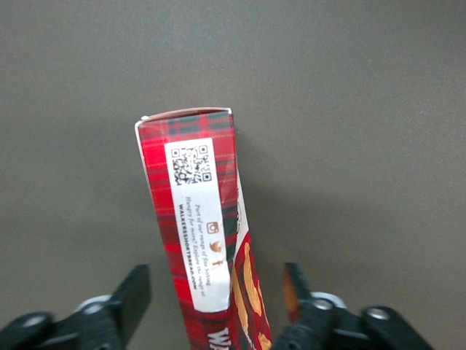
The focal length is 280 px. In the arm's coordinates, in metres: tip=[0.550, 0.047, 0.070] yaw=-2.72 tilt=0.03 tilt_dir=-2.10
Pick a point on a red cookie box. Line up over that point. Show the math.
Red cookie box: pixel (204, 233)
Spot straight below the gripper: (214, 269)
Gap right in the image ≈ -0.001 m
Gap up in the image ≈ 0.037 m
Image right, in the arm's axes = (cos(yaw), sin(yaw)) = (cos(-2.72), sin(-2.72)) = (-0.912, -0.409)
Image up, in the arm's axes = (-sin(yaw), cos(yaw)) = (0.409, -0.912)
Move = gap right · image right + gap up · image up = -0.001 · (-0.912, -0.409) + 0.037 · (0.409, -0.912) = (0.016, -0.033) m
Target = tip + move = (0.550, 0.047) + (0.016, -0.033) = (0.566, 0.014) m
Length of the move = √(0.016² + (-0.033)²) = 0.037 m
Lined up before the move (within 0.02 m)? 0.037 ≥ 0.02, so no
